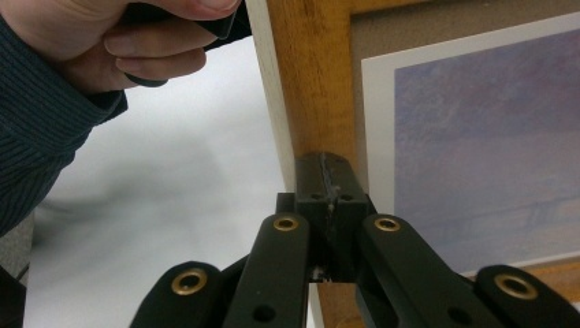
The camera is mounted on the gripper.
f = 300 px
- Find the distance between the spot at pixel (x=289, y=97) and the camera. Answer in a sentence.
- The distance between the lens and the spot at pixel (x=289, y=97) is 4.2 inches.
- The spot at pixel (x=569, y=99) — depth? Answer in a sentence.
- The camera sees the spot at pixel (x=569, y=99) at a depth of 5.4 inches.
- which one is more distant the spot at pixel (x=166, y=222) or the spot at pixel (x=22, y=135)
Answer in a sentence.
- Of the spot at pixel (x=166, y=222) and the spot at pixel (x=22, y=135), the one farther from the camera is the spot at pixel (x=166, y=222).
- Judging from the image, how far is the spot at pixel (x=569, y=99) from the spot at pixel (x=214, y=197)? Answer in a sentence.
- In the real scene, the spot at pixel (x=569, y=99) and the spot at pixel (x=214, y=197) are separated by 9.7 inches, point to point.
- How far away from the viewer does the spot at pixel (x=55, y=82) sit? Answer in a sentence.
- Relative to the camera, the spot at pixel (x=55, y=82) sits at a depth of 6.0 inches.
